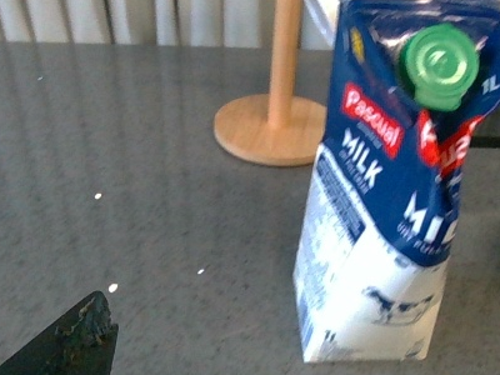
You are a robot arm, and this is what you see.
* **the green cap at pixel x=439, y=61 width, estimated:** 0.030 metres
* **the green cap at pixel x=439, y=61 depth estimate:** 0.193 metres
